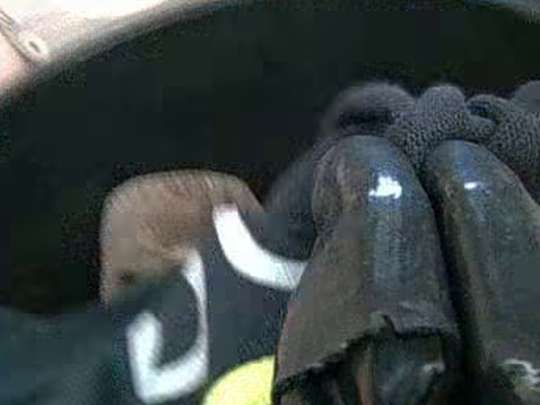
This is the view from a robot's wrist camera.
### Quick sanity check: the point at (394, 104) more than 30cm out from the camera? (yes/no)
No.

### closer one? the point at (92, 263) / the point at (474, 265)
The point at (474, 265).

### Depth comparison between the point at (515, 161) and the point at (188, 320): which is farther?
The point at (188, 320).

### Estimate how far from the lens the point at (238, 358) is. (in centimeters) No need to be exact.
Roughly 12cm.

### Is the point at (262, 281) out past 5cm from the camera? (yes/no)
Yes.

### How far would I have to move to get from the point at (474, 265) to the point at (238, 358) in a straight line? (in centimeters) No need to be exact.
Roughly 6cm.

